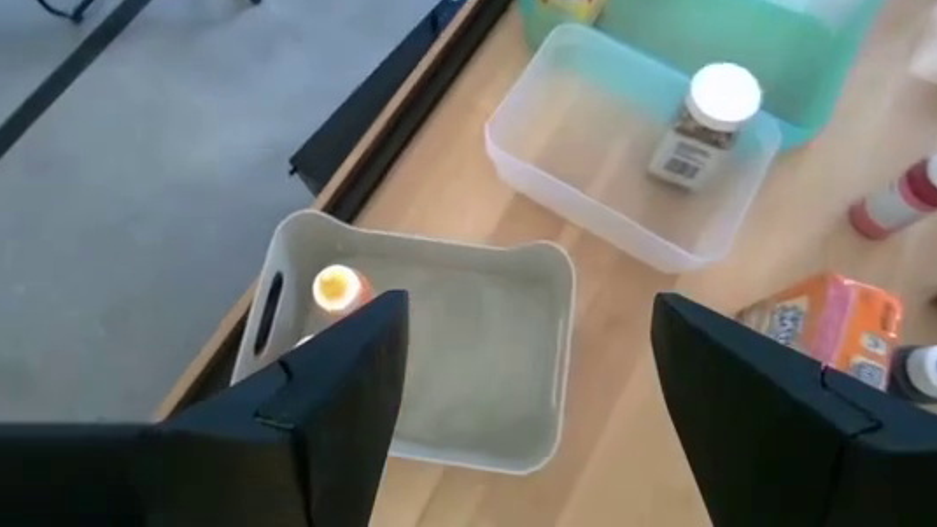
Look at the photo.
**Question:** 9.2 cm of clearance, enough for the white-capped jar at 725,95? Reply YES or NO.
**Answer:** YES

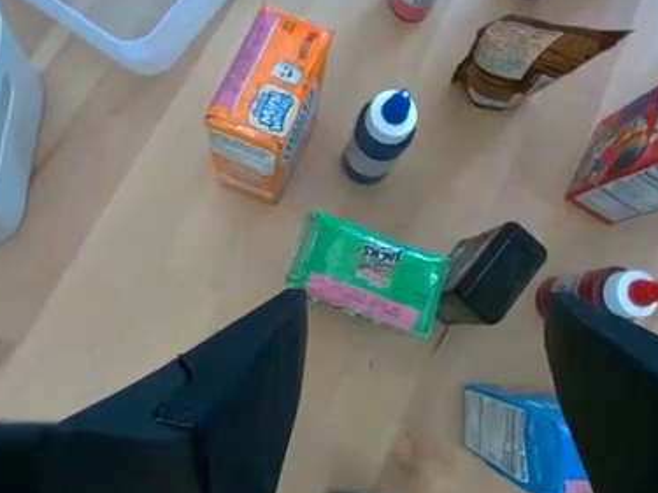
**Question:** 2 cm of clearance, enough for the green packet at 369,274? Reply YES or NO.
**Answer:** NO

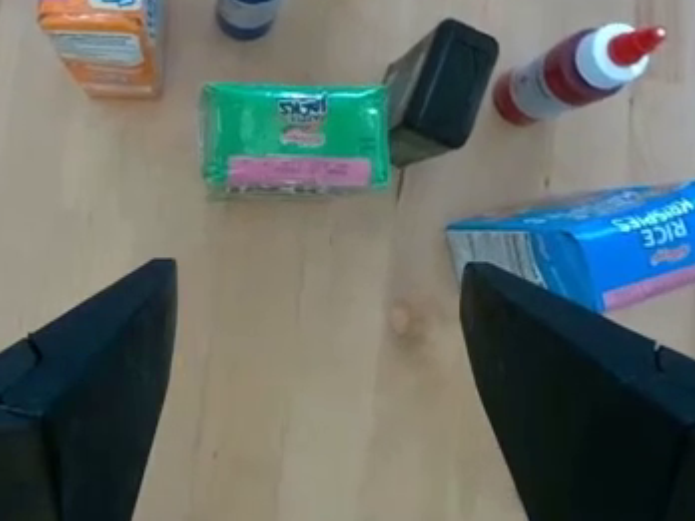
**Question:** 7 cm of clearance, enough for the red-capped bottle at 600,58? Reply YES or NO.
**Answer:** YES

